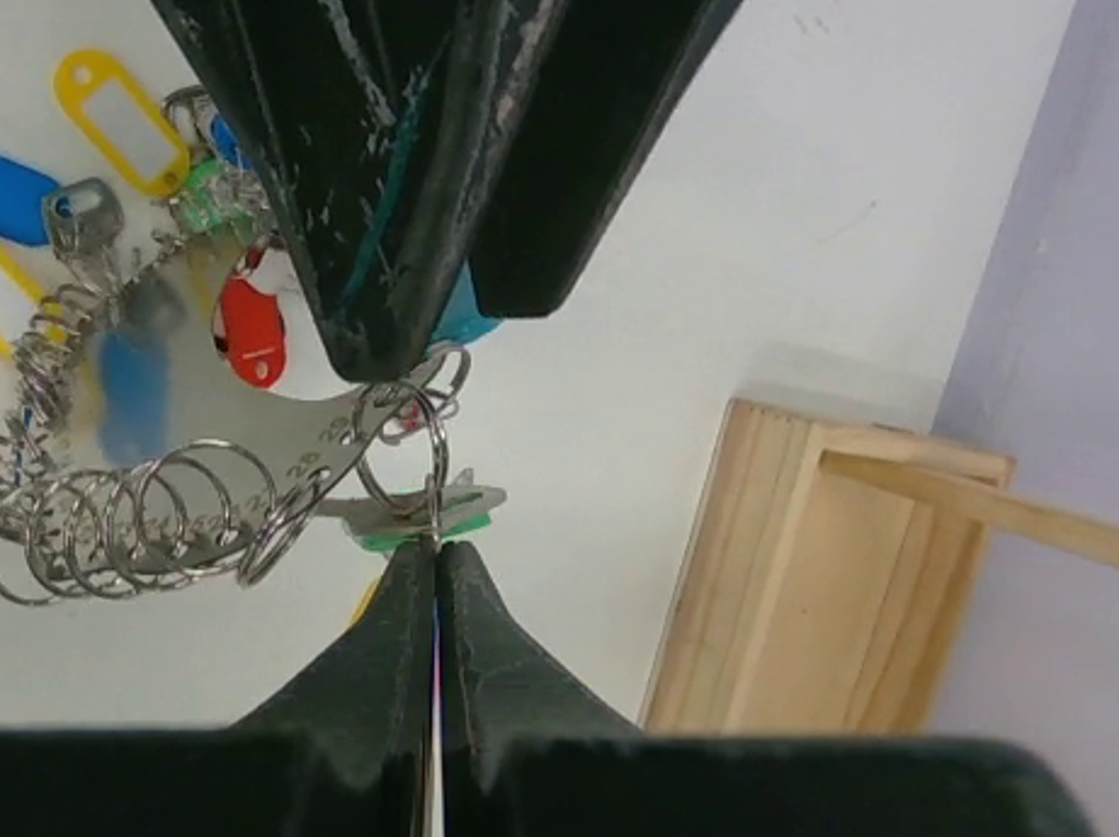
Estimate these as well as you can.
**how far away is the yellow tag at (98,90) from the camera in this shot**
0.283 meters

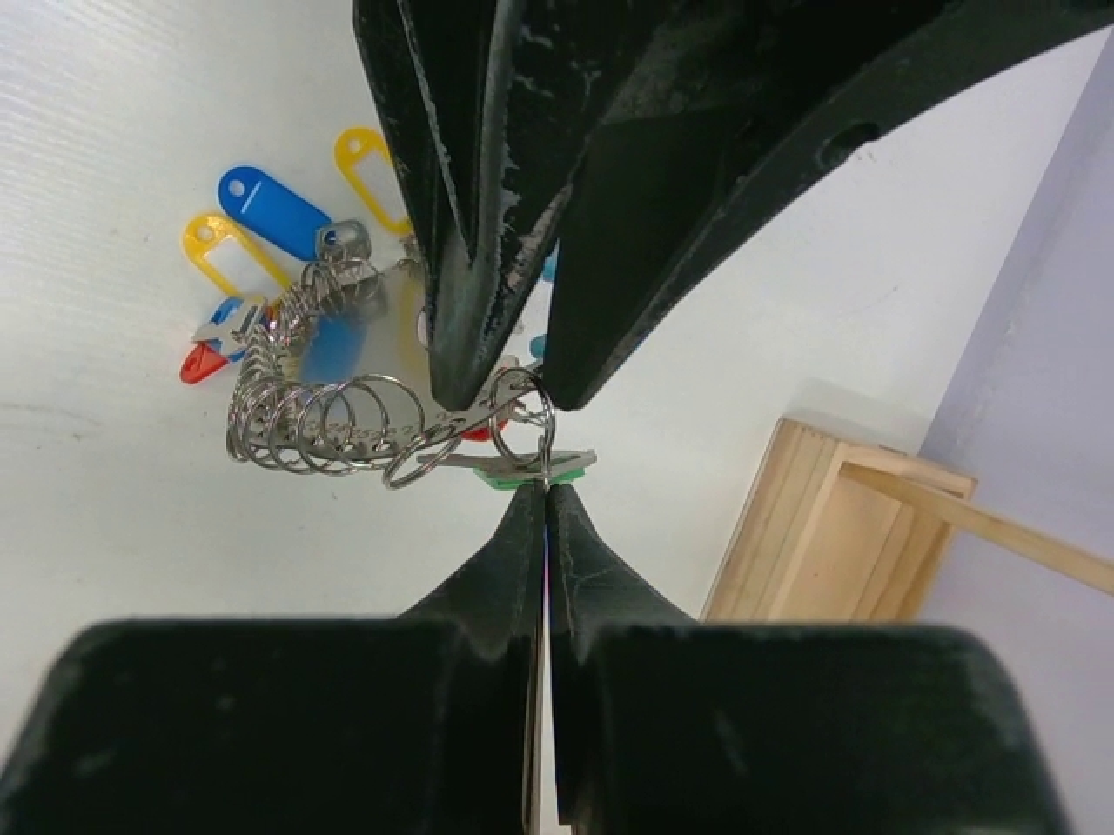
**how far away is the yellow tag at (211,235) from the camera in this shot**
0.262 meters

